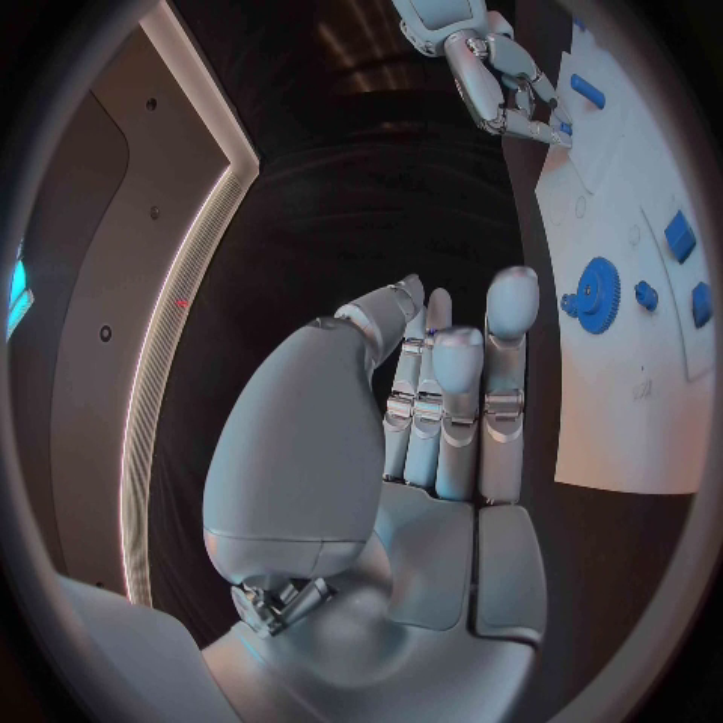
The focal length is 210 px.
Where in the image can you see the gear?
(595,291)

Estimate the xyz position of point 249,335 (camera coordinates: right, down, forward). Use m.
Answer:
(-0.513, -0.100, 0.827)

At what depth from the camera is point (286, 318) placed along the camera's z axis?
0.79 m

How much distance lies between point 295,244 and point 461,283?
29.35 inches

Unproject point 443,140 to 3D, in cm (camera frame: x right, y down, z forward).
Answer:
(45.8, -103.7, 87.6)

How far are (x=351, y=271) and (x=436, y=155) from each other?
75.0 centimetres

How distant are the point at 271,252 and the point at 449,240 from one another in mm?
834

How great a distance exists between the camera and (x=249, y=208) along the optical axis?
1.14m

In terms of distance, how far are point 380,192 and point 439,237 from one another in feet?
1.20

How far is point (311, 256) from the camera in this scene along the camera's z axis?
0.84 meters

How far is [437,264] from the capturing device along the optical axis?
2.253 ft

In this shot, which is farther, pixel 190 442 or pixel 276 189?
pixel 276 189

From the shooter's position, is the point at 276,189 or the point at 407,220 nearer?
the point at 407,220

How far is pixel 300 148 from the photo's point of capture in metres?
1.21

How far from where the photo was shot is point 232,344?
0.84 m

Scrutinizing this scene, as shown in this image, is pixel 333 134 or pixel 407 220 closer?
pixel 407 220

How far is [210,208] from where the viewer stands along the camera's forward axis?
1.05m

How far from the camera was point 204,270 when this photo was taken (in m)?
1.06
